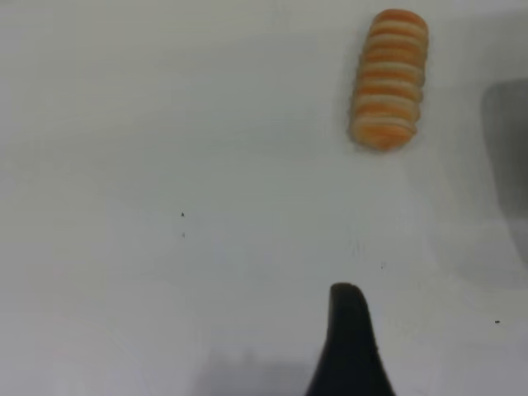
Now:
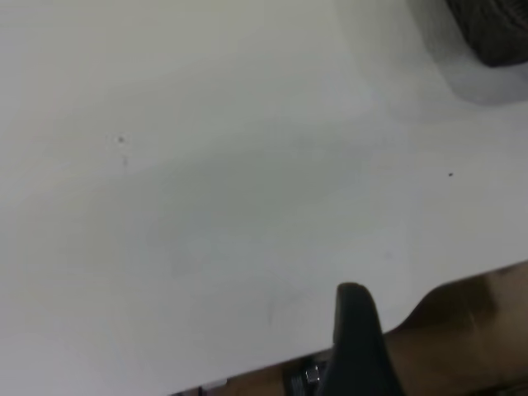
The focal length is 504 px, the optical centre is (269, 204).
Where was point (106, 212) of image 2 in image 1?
[153, 287]
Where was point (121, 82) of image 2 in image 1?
[192, 160]
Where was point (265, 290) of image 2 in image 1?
out of view
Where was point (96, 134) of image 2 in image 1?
[158, 207]
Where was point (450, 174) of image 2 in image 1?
[495, 322]
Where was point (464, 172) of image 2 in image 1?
[508, 324]
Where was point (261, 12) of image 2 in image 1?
[338, 116]
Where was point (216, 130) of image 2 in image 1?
[272, 226]
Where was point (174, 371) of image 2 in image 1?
out of view
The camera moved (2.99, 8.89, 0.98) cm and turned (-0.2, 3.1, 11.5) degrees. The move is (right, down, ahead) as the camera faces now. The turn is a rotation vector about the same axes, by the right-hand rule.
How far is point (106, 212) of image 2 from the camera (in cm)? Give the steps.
Match in image 1: (153, 287)
Lens distortion: small
With the camera's turn undone = (153, 287) rotated by (0.2, -3.1, -11.5) degrees = (143, 311)
Parallax in y = 311 - 212 = 99 px
Pixels from centre = 311 - 204 = 107 px
Depth = (focal length × move down - pixels from centre × move ahead) / parallax = (504 × 8.89 - 107 × 0.98) / 99 = (4480.56 - 104.86) / 99 = 4375.7 / 99 = 44.2 cm
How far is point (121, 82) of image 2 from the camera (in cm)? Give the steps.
Match in image 1: (192, 160)
Lens distortion: small
With the camera's turn undone = (192, 160) rotated by (0.2, -3.1, -11.5) degrees = (156, 177)
Parallax in y = 177 - 82 = 95 px
Pixels from centre = 177 - 204 = -27 px
Depth = (focal length × move down - pixels from centre × move ahead) / parallax = (504 × 8.89 - (-27) × 0.98) / 95 = (4480.56 - (-26.46)) / 95 = 4507.02 / 95 = 47.4 cm
